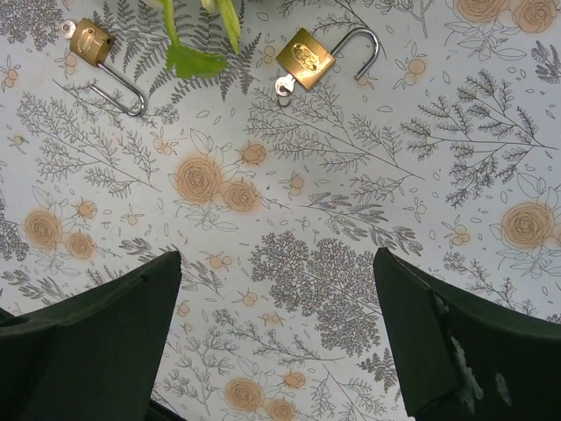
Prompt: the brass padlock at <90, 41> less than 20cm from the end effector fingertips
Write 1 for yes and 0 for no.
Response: 0

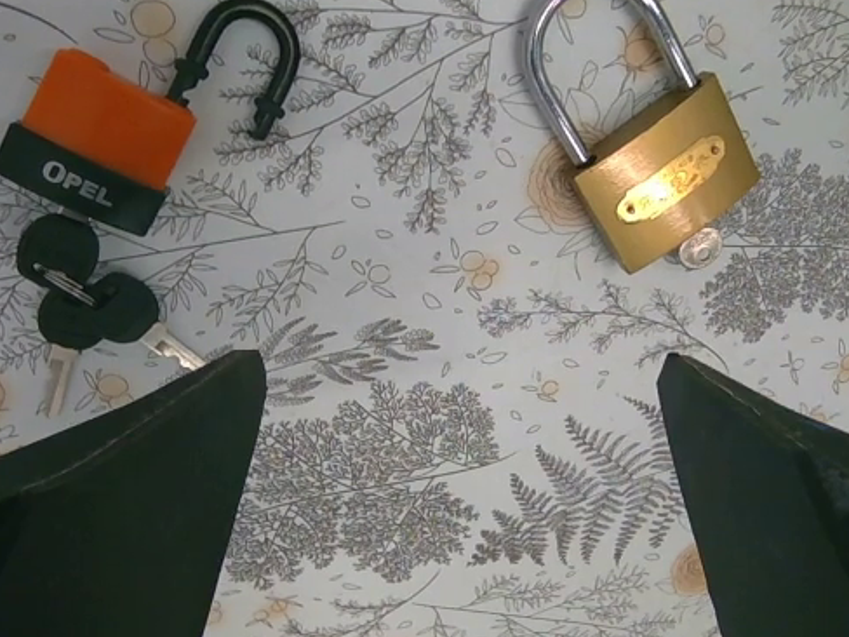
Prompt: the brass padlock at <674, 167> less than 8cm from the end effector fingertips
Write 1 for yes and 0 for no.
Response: 0

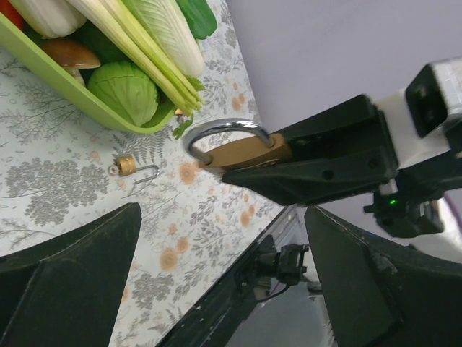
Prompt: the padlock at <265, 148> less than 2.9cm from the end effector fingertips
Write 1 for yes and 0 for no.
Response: 0

